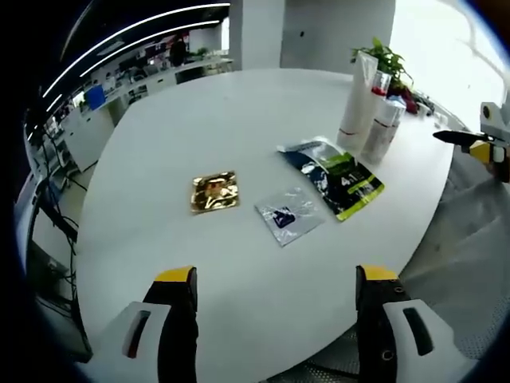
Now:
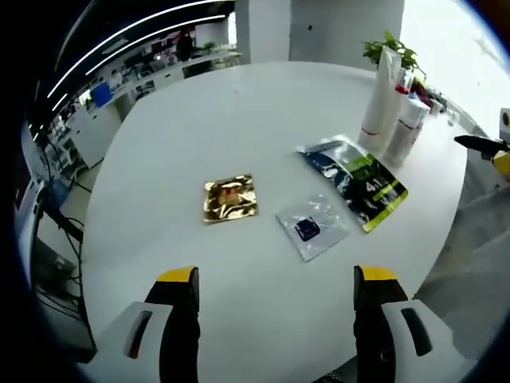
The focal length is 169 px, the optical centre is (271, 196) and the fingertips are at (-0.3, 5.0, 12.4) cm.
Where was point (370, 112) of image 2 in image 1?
[347, 113]
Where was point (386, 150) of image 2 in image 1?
[362, 148]
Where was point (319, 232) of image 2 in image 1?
[294, 220]
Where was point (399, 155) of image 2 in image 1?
[377, 152]
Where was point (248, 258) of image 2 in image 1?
[229, 243]
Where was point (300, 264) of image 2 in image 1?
[276, 249]
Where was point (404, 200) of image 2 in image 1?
[380, 193]
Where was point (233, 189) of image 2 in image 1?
[218, 184]
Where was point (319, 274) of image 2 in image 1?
[295, 258]
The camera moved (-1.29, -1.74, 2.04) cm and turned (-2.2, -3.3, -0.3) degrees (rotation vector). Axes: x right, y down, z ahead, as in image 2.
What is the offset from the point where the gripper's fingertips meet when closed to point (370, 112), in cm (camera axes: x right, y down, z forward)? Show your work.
Match in image 1: (347, 113)
Lens distortion: too large to triangulate
Depth ~ 21.2 cm
Right of the camera ~ 15.9 cm
Down from the camera ~ -13.5 cm
From the fingertips = (right, down, depth) - fingertips = (15.9, -13.5, 21.2) - (-0.3, 5.0, 12.4) = (16.2, -18.5, 8.8) cm
Between the fingers? no
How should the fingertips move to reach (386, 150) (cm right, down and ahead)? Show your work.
Match in image 1: (362, 148)
Lens distortion: too large to triangulate
Depth ~ 23.8 cm
Right of the camera ~ 20.1 cm
Down from the camera ~ -8.1 cm
From the fingertips = (right, down, depth) - fingertips = (20.1, -8.1, 23.8) - (-0.3, 5.0, 12.4) = (20.4, -13.1, 11.4) cm
Between the fingers? no
